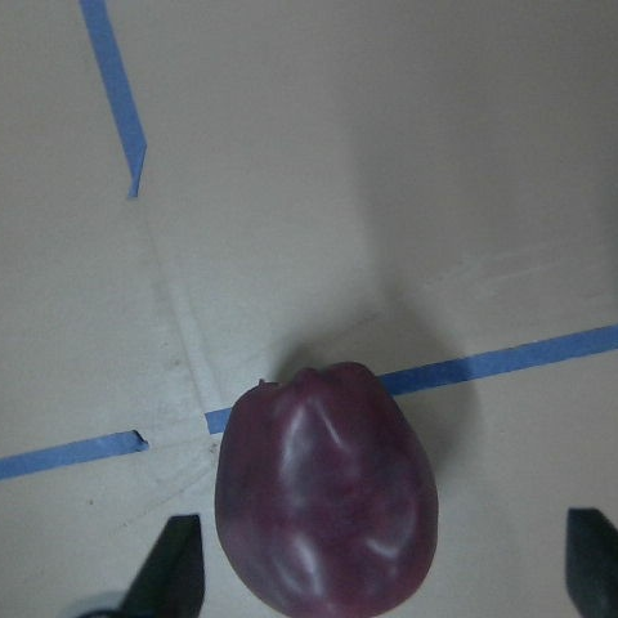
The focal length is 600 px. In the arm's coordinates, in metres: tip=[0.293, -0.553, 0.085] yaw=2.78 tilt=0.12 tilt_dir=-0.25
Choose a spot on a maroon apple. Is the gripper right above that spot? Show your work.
Maroon apple: pixel (326, 488)
Where the gripper would land: (386, 464)
Gap right in the picture ~ -0.020 m
Gap up in the picture ~ -0.006 m
Picture right, in the arm's axes = (cos(yaw), sin(yaw)) = (cos(2.78), sin(2.78)) = (-0.935, 0.354)
Picture up, in the arm's axes = (-sin(yaw), cos(yaw)) = (-0.354, -0.935)
Move = gap right * picture right + gap up * picture up = -0.020 * (-0.935, 0.354) + (-0.006) * (-0.354, -0.935) = (0.021, -0.001) m
Target = tip + move = (0.293, -0.553) + (0.021, -0.001) = (0.314, -0.554) m
Length of the move = sqrt(0.021**2 + (-0.001)**2) = 0.021 m
Lined up (within 0.02 m)? 0.021 >= 0.02, so no
